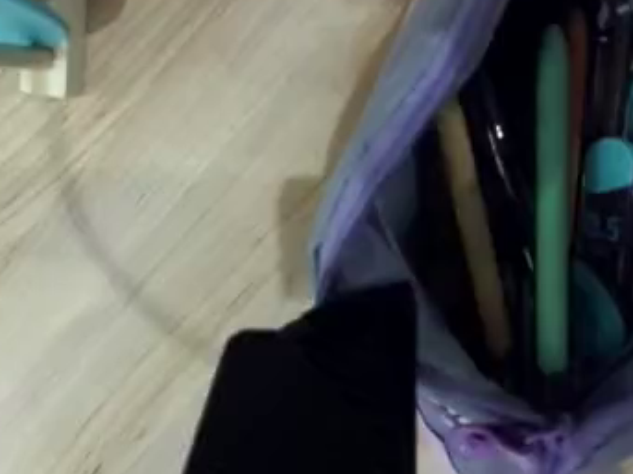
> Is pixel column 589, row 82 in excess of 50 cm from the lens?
no
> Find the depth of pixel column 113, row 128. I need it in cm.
26.8 cm
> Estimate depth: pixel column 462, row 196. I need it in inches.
8.9 in
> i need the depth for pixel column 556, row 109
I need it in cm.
21.8 cm
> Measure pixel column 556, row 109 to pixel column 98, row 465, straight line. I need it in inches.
9.4 in
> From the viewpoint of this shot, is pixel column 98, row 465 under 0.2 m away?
no
